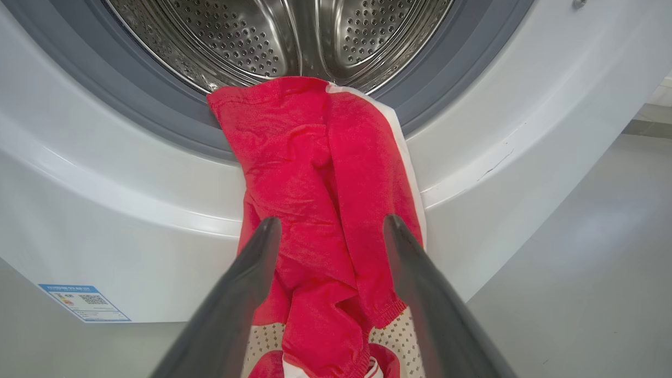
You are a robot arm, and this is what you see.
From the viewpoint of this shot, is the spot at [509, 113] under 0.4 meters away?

Yep

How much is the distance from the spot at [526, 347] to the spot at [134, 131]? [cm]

63.3

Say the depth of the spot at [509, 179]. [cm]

26.3

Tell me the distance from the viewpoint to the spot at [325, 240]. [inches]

8.9

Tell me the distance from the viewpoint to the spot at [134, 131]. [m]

0.209

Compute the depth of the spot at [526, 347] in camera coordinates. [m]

0.441

